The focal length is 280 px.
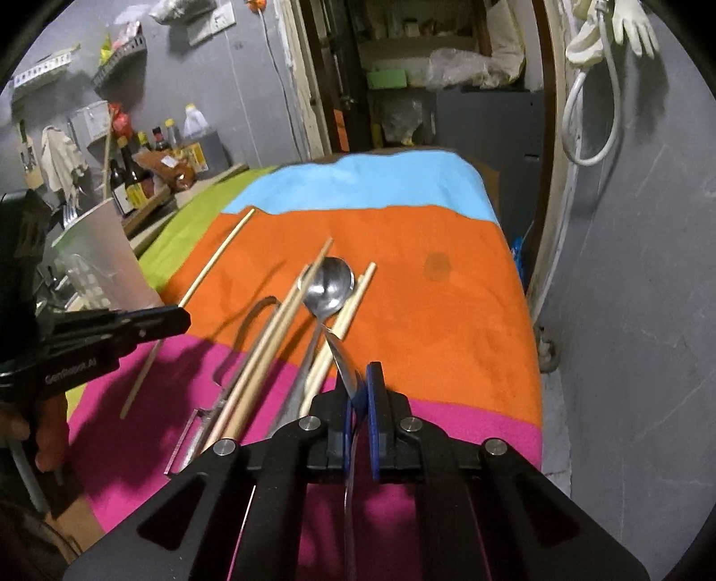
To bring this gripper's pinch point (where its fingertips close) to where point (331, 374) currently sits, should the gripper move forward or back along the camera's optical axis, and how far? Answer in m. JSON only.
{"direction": "forward", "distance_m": 0.023}

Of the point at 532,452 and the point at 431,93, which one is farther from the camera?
the point at 431,93

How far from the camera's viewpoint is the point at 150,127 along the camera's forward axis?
64.2cm

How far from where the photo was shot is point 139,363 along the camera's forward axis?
0.586ft

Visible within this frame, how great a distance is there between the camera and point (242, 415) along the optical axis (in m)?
0.127

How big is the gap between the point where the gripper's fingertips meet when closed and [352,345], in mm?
35

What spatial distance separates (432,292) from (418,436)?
0.127 metres

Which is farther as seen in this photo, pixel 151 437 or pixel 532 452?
pixel 151 437

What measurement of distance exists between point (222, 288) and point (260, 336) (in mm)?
85

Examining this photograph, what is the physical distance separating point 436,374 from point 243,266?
0.671 ft

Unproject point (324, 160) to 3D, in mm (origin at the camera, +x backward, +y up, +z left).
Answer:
(-451, 250, 56)

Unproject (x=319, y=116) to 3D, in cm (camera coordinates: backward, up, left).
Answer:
(-63.5, 50.2, 9.9)

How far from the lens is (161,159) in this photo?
1.942 feet

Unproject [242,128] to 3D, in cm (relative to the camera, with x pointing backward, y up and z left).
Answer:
(-64.8, 50.4, 33.4)

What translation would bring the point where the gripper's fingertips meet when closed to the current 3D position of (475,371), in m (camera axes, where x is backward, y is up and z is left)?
(-0.004, -0.002, -0.063)

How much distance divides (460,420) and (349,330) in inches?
3.46

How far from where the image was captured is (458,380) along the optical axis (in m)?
0.131

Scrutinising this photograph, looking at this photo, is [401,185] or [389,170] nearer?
[401,185]

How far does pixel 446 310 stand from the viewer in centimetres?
17.0

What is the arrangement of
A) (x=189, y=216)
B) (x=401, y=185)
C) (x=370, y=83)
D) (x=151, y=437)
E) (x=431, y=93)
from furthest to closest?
(x=370, y=83)
(x=431, y=93)
(x=189, y=216)
(x=401, y=185)
(x=151, y=437)

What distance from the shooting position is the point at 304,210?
1.025 feet

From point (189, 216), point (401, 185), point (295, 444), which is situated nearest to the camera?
point (295, 444)

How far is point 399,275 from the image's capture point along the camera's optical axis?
0.668ft

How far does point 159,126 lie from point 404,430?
43.89 inches

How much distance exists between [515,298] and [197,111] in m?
0.878

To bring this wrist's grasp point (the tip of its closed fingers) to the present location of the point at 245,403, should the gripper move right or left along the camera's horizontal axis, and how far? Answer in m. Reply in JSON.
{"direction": "left", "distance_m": 0.060}

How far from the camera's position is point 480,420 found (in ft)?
0.366
